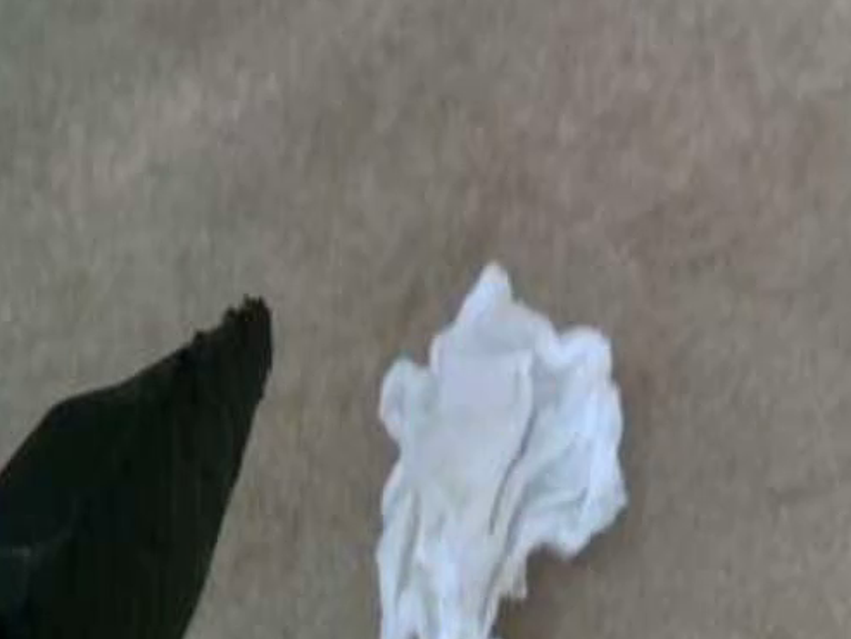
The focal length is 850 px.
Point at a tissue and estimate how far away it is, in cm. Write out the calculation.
Position in the image: (497, 482)
Edges: (383, 489), (625, 494)
Size in pixels = sqrt((625 - 383)^2 + (494 - 489)^2) = 242 px
Physical size ≈ 8.2 cm
Distance from the camera = focal length * physical size / size in pixels = 850 * 8.2 / 242 = 28.8 cm
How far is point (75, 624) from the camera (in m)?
0.077
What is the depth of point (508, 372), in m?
0.296
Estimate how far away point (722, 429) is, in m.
0.294
